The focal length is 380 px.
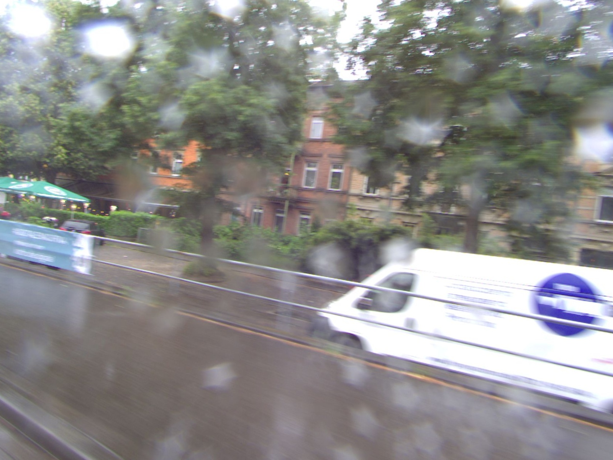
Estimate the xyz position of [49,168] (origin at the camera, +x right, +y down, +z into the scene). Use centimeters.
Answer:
(-2093, -482, 3051)

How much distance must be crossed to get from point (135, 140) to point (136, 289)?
501 centimetres

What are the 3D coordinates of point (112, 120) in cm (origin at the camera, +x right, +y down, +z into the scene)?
(-643, -346, 1245)

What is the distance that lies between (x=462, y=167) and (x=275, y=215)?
21994mm

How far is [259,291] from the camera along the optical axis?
1532cm

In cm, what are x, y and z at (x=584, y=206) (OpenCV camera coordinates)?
(1573, -127, 2181)

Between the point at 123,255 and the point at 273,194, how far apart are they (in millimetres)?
12693

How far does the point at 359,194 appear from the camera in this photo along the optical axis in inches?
1066

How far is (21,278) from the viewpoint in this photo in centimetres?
709

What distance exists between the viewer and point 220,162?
1146 cm

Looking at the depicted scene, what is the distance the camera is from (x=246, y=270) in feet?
68.7

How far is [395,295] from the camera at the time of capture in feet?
21.3

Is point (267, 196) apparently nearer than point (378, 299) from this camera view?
No

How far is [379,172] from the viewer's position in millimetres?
13207

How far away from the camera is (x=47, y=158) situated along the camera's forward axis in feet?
96.3

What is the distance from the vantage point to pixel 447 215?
77.1ft

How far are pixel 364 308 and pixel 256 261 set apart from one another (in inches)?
651

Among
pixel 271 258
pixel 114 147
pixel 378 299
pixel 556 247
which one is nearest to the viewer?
pixel 378 299

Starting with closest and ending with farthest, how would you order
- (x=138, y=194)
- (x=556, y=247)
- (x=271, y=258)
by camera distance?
(x=556, y=247), (x=271, y=258), (x=138, y=194)

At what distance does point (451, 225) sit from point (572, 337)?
19.9 m

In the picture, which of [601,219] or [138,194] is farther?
[138,194]

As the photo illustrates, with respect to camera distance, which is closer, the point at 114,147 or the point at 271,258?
the point at 114,147

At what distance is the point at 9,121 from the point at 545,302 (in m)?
35.4
